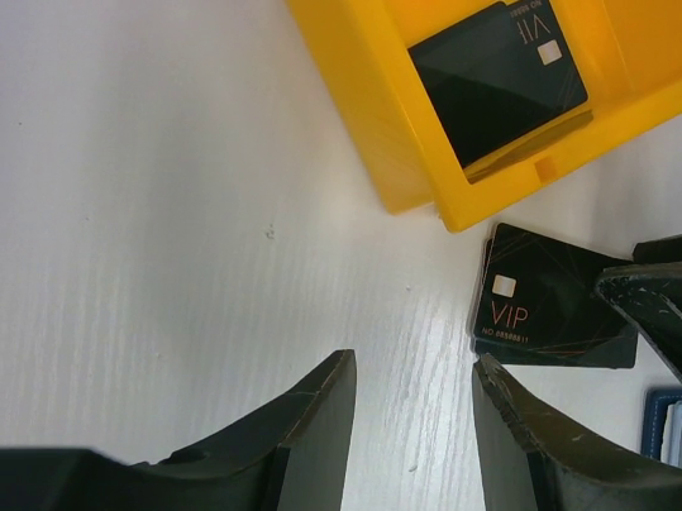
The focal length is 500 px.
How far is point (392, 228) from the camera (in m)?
0.211
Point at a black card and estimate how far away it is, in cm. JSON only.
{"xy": [540, 310], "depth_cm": 23.4}
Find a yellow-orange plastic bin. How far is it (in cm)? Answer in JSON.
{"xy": [652, 57], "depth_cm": 22.8}
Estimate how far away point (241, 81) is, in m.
0.188
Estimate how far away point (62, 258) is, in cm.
17.3
